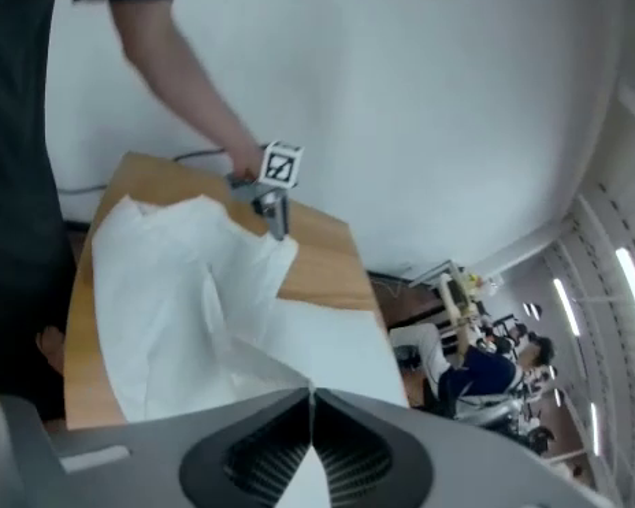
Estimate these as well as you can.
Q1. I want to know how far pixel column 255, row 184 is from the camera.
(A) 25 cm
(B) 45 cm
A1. (B) 45 cm

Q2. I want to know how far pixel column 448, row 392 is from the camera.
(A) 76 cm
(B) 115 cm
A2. (B) 115 cm

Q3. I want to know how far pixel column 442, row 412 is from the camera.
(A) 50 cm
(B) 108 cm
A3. (B) 108 cm

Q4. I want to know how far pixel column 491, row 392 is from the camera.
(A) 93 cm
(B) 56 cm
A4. (A) 93 cm

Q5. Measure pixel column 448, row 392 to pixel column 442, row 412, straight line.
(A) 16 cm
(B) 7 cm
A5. (A) 16 cm

